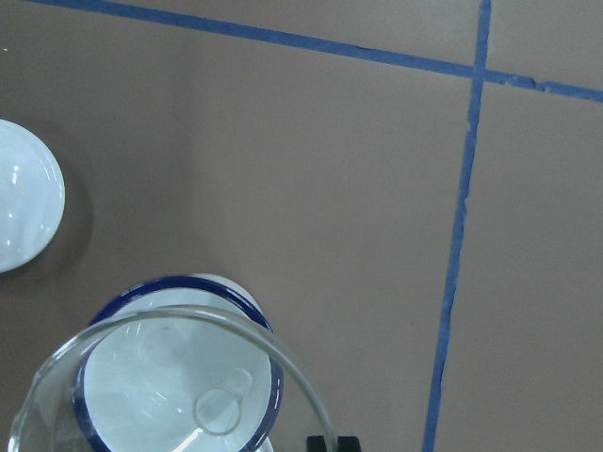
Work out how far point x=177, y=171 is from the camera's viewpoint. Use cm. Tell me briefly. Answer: Somewhere near 33.3 centimetres.
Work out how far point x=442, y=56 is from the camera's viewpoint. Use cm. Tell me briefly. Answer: Somewhere near 35.5 centimetres.
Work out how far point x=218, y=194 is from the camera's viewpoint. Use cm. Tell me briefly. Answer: Somewhere near 33.6 centimetres.
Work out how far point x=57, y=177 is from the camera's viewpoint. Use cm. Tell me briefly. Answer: Somewhere near 31.7 centimetres.
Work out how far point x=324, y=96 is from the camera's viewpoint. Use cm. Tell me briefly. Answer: Somewhere near 34.5 centimetres.
